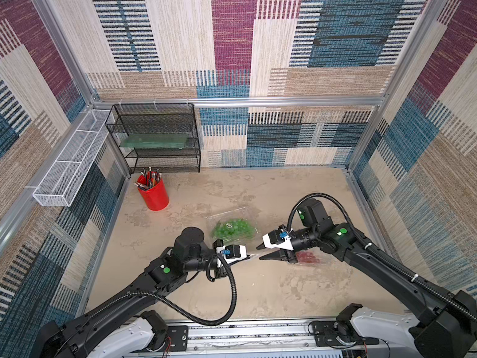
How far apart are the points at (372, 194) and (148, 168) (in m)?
1.03
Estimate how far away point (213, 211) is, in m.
1.06
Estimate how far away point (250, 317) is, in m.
0.80
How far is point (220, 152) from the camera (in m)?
1.20
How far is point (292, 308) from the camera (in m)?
0.81
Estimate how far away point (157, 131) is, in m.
1.10
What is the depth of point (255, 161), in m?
1.25
